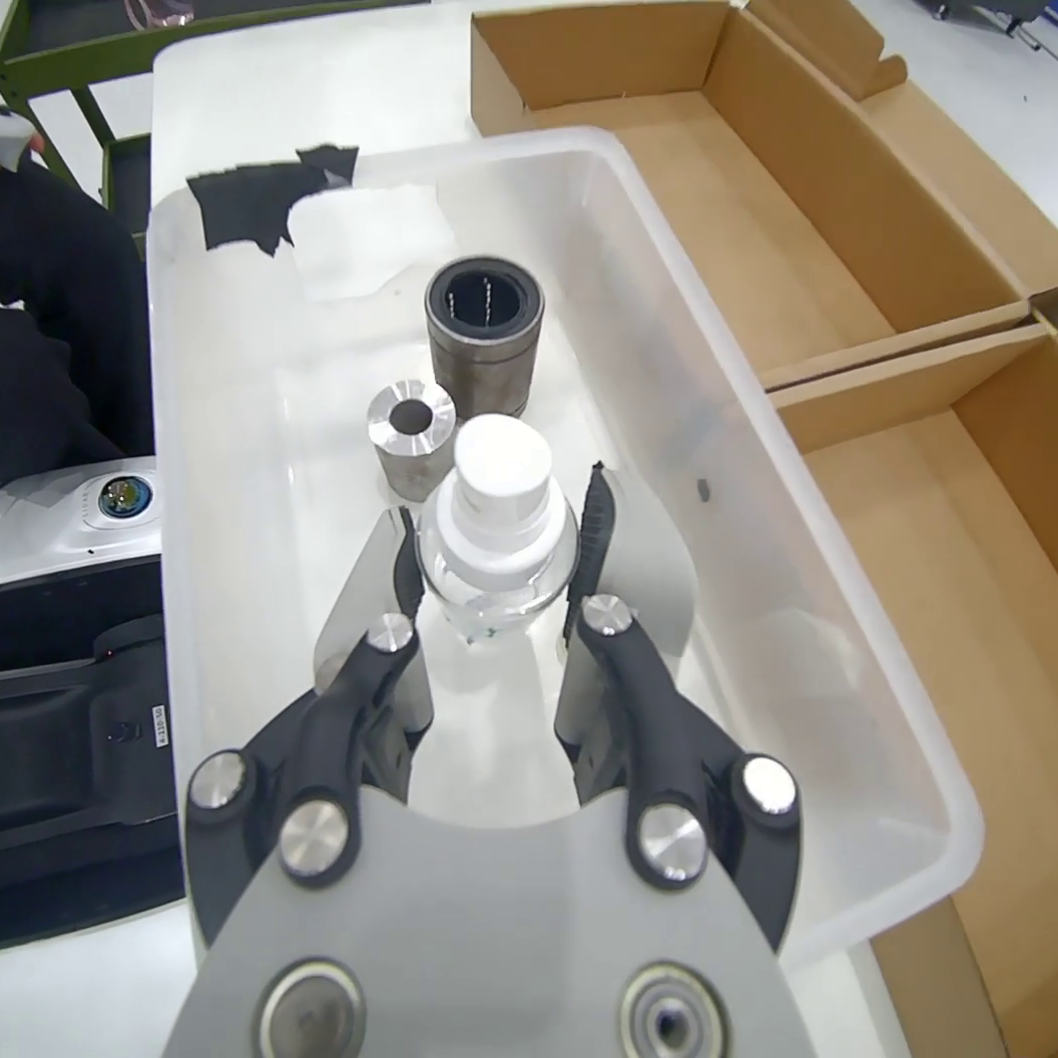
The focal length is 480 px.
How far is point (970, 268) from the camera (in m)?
0.249
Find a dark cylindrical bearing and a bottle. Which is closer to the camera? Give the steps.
Dark cylindrical bearing: at (484, 307), depth: about 21.9 cm
Bottle: at (497, 541), depth: about 9.8 cm
Comparison: 9.8 < 21.9
Closer to the camera: bottle
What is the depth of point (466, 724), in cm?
20.6
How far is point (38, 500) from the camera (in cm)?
46.3
